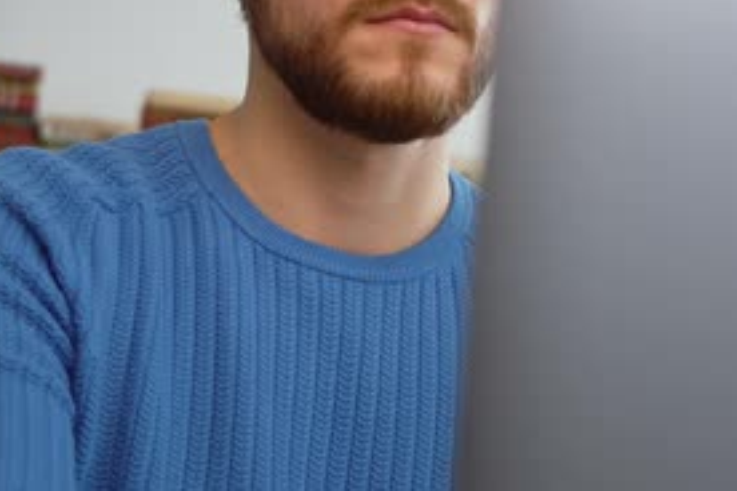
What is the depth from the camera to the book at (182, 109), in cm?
394.3
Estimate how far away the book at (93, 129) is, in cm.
403.9
